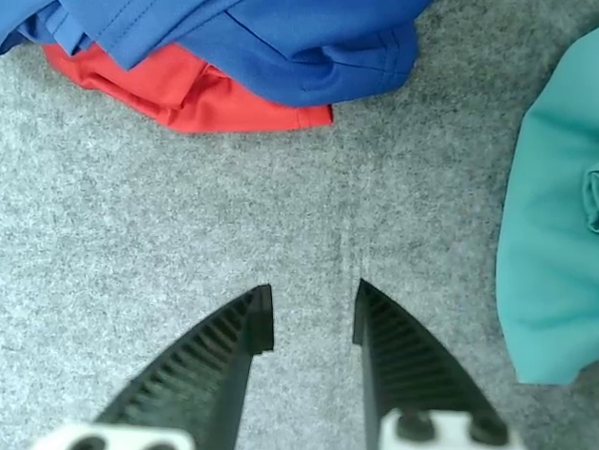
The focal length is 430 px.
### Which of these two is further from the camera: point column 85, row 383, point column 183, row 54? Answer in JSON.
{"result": "point column 85, row 383"}

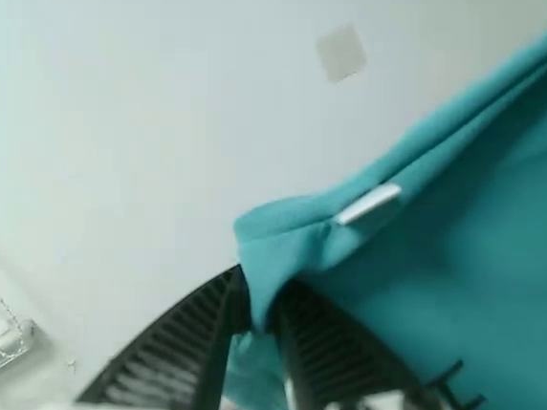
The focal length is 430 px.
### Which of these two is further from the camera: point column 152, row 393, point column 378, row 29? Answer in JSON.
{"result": "point column 378, row 29"}

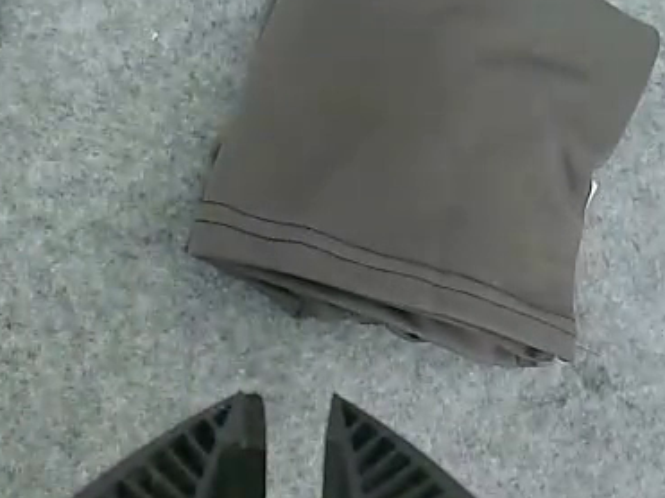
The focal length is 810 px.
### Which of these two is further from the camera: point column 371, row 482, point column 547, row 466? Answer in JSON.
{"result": "point column 547, row 466"}

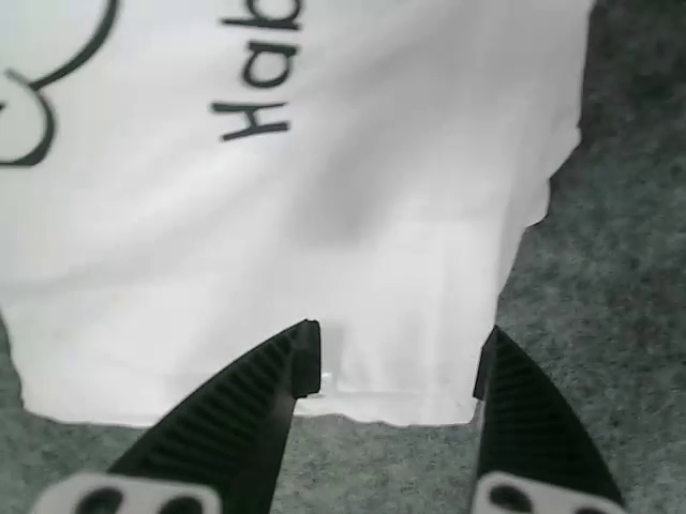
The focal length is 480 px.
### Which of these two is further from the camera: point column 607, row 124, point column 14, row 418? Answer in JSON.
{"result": "point column 14, row 418"}

